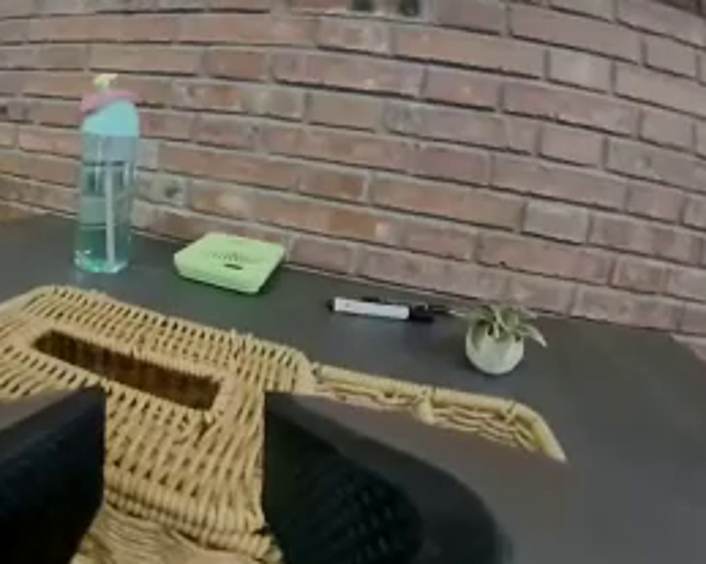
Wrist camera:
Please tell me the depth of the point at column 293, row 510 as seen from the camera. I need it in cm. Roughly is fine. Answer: About 10cm.
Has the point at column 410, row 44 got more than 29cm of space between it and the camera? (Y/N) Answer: Y
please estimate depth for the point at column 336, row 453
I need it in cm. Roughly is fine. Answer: Roughly 8cm from the viewpoint.
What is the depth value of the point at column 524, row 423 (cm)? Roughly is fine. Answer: Somewhere near 25cm.
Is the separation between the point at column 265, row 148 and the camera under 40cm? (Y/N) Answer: N
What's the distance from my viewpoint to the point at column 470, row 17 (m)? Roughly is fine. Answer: 0.58m, roughly.
